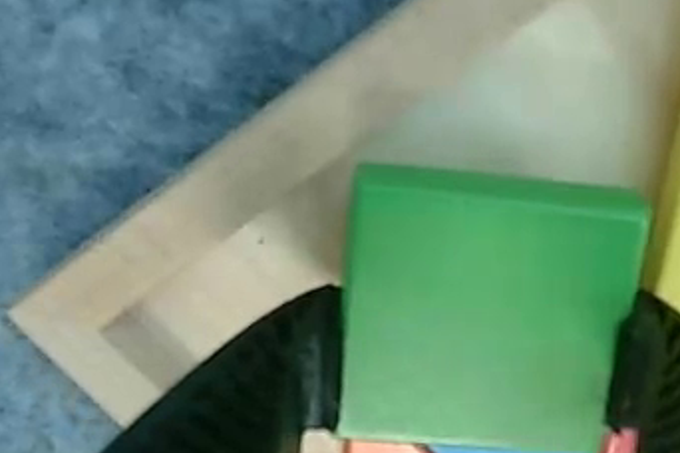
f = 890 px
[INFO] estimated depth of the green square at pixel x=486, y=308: 4.3 in
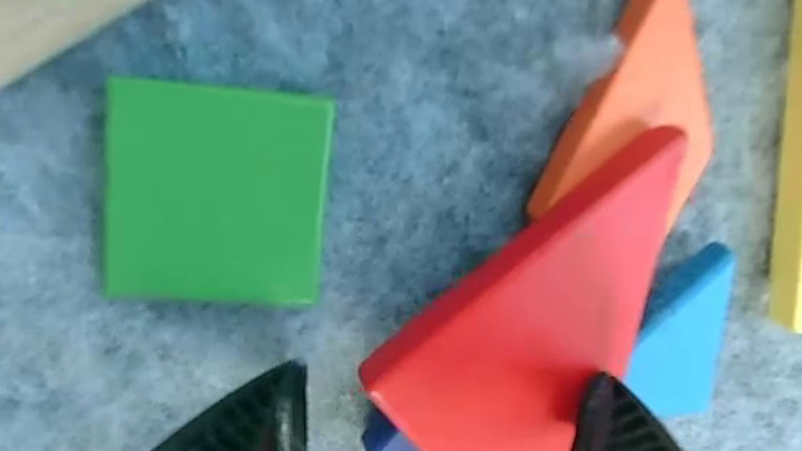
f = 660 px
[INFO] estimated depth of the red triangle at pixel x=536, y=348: 4.3 in
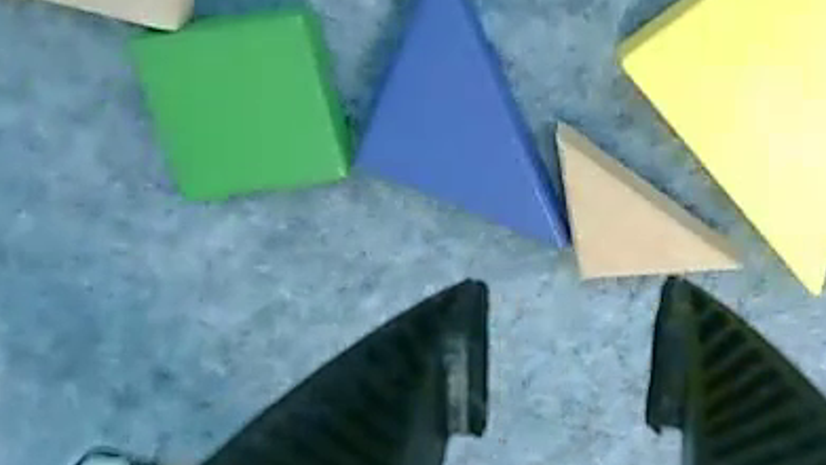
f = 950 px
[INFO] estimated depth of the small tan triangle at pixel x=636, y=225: 7.6 in
